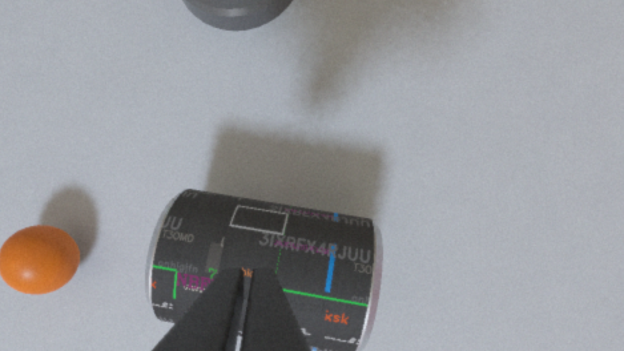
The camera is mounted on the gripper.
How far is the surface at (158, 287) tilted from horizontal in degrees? 22
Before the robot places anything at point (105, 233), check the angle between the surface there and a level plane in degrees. 0
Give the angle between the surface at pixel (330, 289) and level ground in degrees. 0
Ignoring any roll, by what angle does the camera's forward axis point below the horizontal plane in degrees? 81
